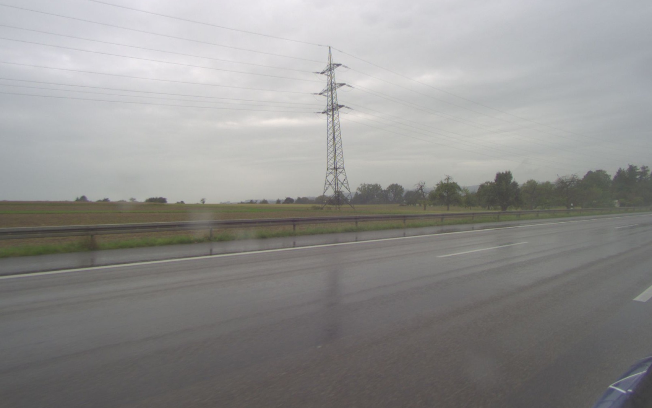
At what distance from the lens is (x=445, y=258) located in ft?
31.8

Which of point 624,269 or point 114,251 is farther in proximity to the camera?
point 114,251

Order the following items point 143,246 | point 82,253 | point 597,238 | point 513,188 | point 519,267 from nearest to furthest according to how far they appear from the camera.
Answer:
1. point 519,267
2. point 82,253
3. point 143,246
4. point 597,238
5. point 513,188

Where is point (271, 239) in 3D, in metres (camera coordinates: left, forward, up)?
(2.04, 14.22, -1.28)

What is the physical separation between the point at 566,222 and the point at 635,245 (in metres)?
13.2

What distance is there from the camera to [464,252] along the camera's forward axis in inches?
433

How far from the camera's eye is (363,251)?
35.5ft

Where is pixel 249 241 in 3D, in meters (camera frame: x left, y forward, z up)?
(2.69, 13.30, -1.27)

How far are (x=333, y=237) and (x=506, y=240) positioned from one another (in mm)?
6468

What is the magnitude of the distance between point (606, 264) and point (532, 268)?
2.14 metres

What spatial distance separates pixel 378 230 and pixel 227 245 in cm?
866

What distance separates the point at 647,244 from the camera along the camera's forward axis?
1274 centimetres

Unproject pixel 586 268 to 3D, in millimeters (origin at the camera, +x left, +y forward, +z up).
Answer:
(-5598, 8345, -1342)

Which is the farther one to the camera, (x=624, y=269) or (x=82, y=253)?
(x=82, y=253)

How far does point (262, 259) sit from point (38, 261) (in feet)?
17.8

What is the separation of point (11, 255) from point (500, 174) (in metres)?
73.2

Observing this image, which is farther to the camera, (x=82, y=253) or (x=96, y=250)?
(x=96, y=250)

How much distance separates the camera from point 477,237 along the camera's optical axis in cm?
1505

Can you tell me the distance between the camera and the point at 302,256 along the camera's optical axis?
9837 millimetres

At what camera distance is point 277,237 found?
14.7 m

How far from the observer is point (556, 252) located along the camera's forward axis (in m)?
10.7

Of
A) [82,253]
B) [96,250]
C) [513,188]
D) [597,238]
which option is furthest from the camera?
[513,188]

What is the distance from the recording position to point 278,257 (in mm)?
9651
